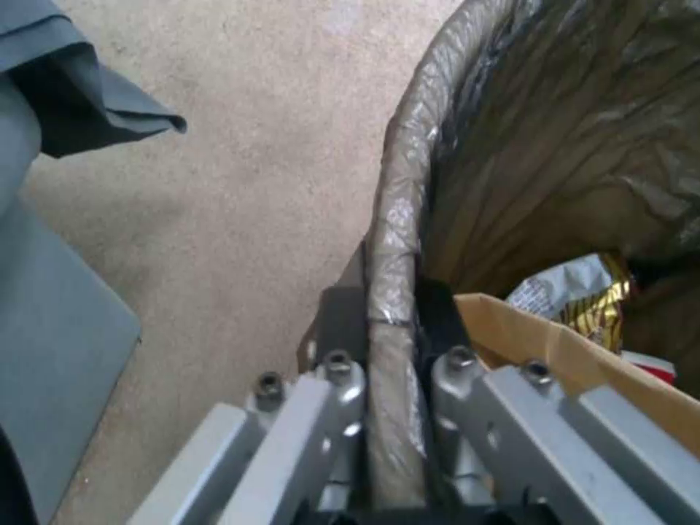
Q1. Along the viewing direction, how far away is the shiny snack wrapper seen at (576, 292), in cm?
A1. About 24.7 cm

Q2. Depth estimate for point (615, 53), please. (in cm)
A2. About 16.9 cm

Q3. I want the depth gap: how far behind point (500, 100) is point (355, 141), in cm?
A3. About 36.5 cm

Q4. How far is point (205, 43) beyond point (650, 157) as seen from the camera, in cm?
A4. About 34.6 cm

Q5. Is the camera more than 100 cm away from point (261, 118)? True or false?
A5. False

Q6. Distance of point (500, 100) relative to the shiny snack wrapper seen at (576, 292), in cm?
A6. About 13.9 cm

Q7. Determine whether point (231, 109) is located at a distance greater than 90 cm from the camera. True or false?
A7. False

